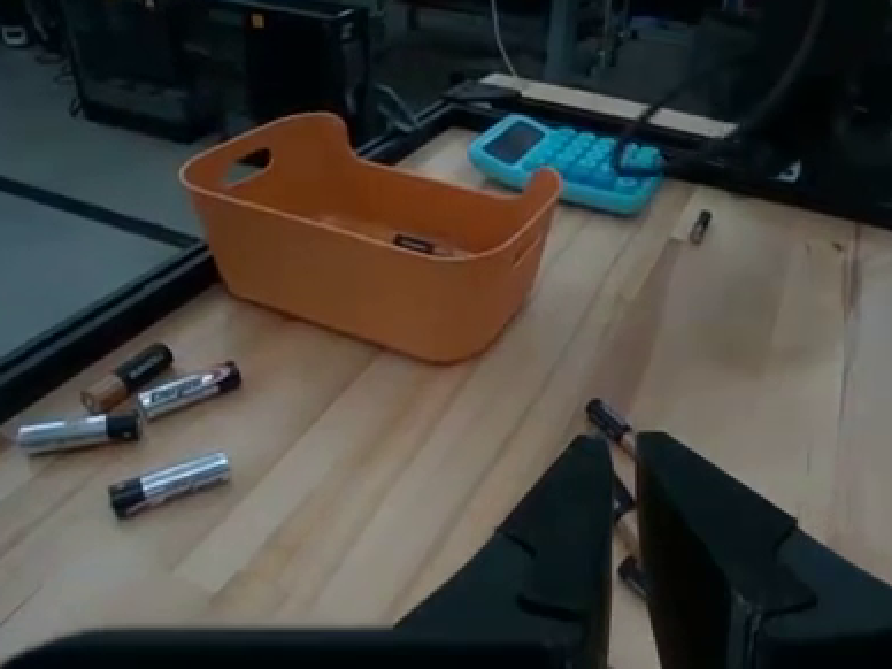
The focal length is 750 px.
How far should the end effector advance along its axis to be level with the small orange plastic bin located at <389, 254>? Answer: Roughly 10.9 in.
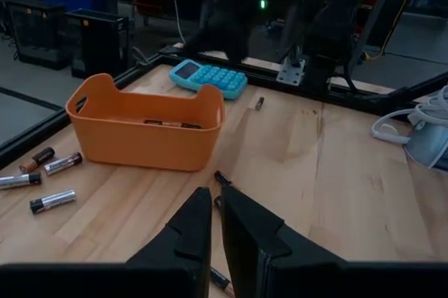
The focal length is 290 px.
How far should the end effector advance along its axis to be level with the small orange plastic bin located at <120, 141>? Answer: Roughly 10.3 in.
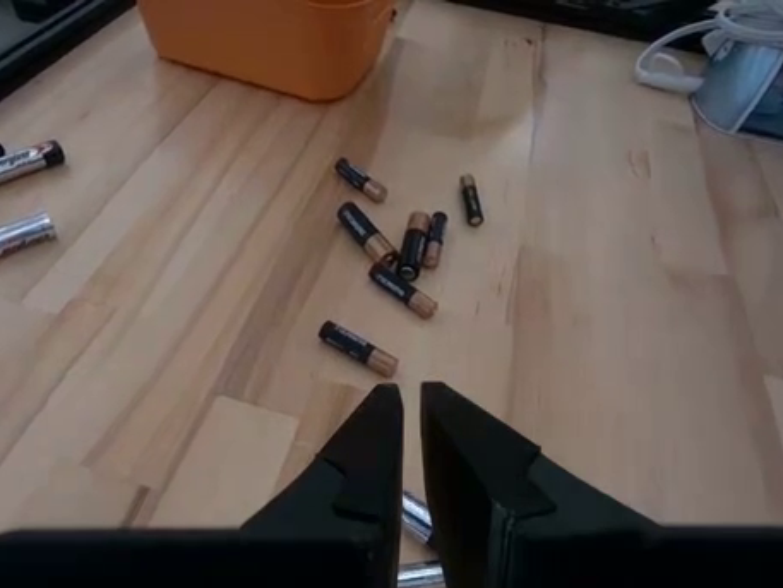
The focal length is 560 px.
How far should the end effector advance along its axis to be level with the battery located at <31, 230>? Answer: Roughly 8.3 in.
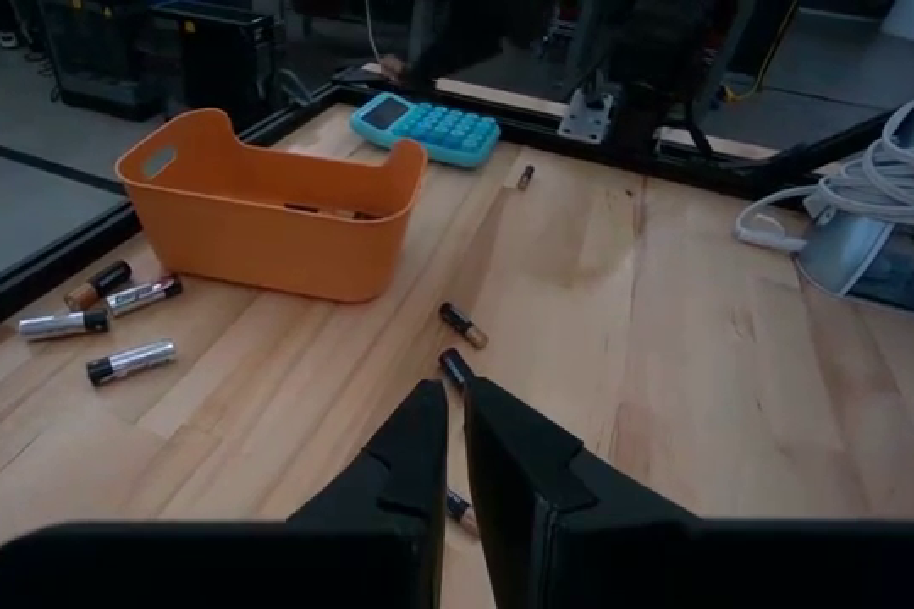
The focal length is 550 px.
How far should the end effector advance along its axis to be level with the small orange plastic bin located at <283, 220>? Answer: Roughly 10.0 in.
